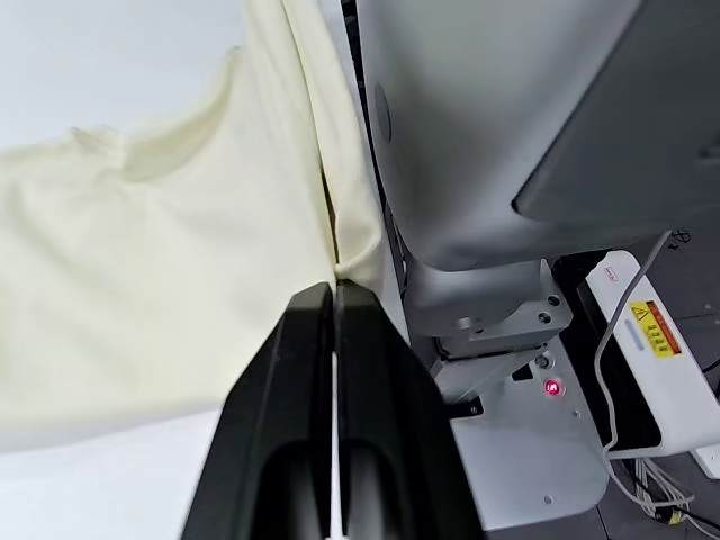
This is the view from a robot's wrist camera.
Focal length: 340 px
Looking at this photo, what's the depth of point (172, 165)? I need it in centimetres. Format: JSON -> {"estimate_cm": 25.1}
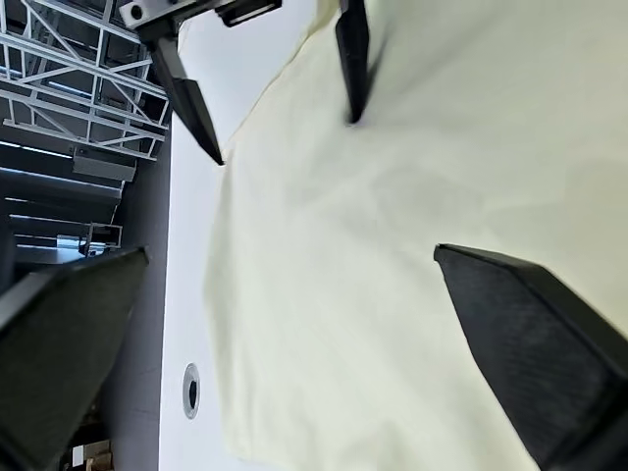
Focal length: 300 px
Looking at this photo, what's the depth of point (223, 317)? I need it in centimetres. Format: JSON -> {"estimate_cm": 33.4}
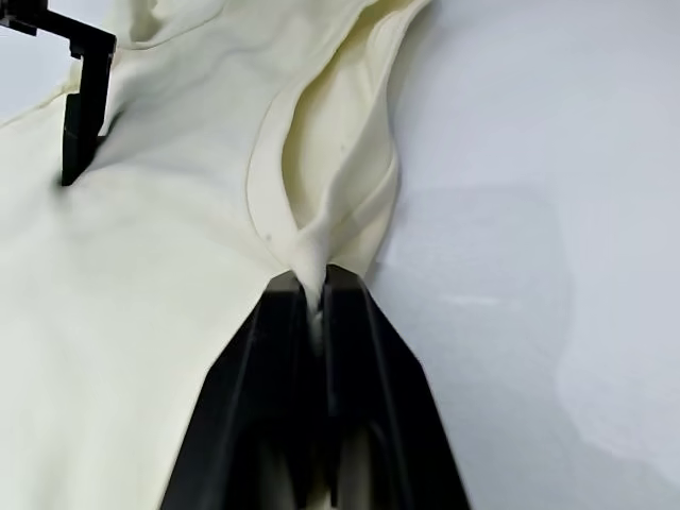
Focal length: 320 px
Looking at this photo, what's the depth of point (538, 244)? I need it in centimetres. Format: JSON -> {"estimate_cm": 9.5}
